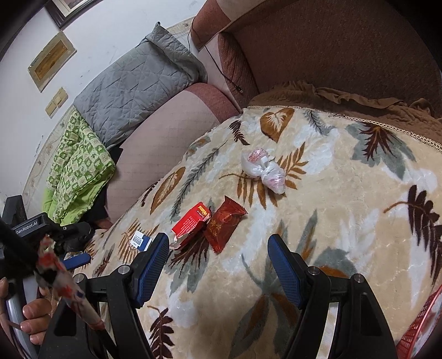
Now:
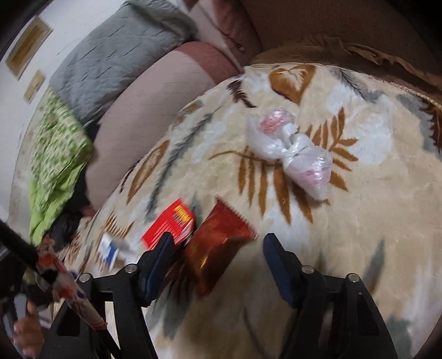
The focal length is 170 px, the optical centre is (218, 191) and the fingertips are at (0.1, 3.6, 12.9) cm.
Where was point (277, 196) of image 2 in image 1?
[258, 196]
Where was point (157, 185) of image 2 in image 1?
[179, 198]
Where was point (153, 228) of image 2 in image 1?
[180, 223]
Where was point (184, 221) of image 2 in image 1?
[205, 214]
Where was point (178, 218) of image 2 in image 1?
[200, 212]
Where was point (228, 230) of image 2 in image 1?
[232, 210]
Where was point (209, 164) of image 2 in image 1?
[219, 182]
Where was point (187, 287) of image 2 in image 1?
[205, 253]
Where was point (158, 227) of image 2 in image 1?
[184, 221]
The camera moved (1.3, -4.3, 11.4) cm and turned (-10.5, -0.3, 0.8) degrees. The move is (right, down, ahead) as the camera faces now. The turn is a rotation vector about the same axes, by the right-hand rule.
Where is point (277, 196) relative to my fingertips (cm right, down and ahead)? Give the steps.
In image 1: (258, 196)
Lens distortion: small
With the camera's turn undone = (258, 196) rotated by (10.5, 0.3, -0.8) degrees = (259, 164)
Parallax in y = 164 - 196 = -32 px
Pixels from centre = 164 - 191 = -27 px
Depth = (focal length * move down - pixels from centre * move ahead) / parallax = (170 * (-4.3) - (-27) * 11.4) / (-32) = (-731 - (-307.8)) / (-32) = -423.2 / (-32) = 13.2 cm
Right of the camera ≈ 4.8 cm
Down from the camera ≈ 0.4 cm
Offset = (right, down, depth) - fingertips = (4.8, 0.4, 13.2) - (0.1, 3.6, 12.9) = (4.7, -3.2, 0.3) cm
Is that point where the fingertips would close? no
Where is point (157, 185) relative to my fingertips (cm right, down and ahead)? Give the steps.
In image 1: (179, 198)
Lens distortion: too large to triangulate
Estimated depth ≈ 28.4 cm
Right of the camera ≈ -10.6 cm
Down from the camera ≈ -1.1 cm
Offset = (right, down, depth) - fingertips = (-10.6, -1.1, 28.4) - (0.1, 3.6, 12.9) = (-10.7, -4.7, 15.5) cm
Is that point where the fingertips would close? no
